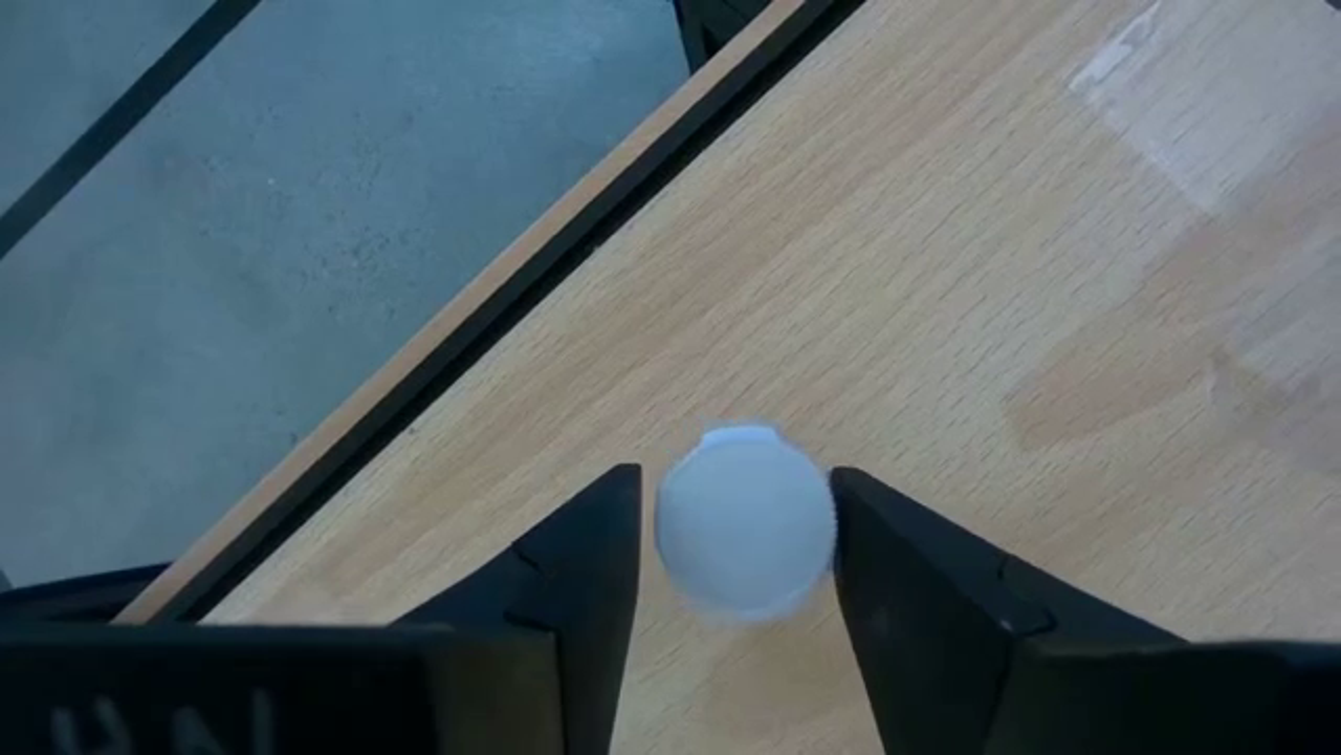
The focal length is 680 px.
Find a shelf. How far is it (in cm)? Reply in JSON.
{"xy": [985, 273], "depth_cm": 15.4}
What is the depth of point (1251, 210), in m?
0.15
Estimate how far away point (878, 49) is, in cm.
16.4
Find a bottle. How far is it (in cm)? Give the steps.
Pixel: (746, 523)
Edge pixels: (679, 592), (811, 460)
Size in pixels = √((811 - 679)² + (592 - 460)²) = 187 px
Real size ≈ 2.7 cm
Distance = focal length · real size / size in pixels = 680 · 2.7 / 187 = 9.8 cm
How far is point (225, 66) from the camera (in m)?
1.24
